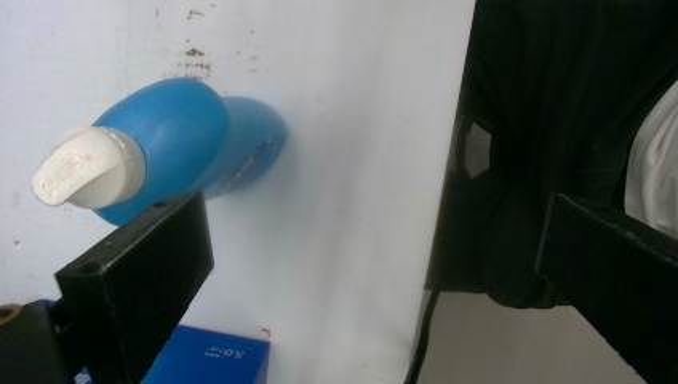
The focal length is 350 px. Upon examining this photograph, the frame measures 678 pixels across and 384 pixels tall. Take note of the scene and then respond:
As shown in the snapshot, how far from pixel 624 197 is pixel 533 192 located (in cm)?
8.7

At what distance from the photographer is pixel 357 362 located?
0.347 meters

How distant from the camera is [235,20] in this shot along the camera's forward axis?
305 mm

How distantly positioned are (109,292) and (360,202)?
0.888 feet

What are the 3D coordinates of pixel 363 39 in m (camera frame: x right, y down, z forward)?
(0.021, -0.133, 0.302)

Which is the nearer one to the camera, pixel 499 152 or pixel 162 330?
pixel 162 330

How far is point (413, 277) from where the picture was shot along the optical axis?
33.1 centimetres

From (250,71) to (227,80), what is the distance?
22 mm

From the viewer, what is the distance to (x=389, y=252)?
329 millimetres

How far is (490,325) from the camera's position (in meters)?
1.017

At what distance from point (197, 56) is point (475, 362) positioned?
1.104m

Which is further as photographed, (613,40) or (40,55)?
(613,40)

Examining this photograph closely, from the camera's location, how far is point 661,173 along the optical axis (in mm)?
339

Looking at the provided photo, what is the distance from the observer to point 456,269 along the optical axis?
17.81 inches

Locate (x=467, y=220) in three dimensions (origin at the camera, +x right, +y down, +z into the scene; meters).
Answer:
(0.165, 0.035, 0.445)

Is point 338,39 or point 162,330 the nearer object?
point 162,330

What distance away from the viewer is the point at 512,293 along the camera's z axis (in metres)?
0.448

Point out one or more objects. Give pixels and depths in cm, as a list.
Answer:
- white cap (83,170): 13.3 cm
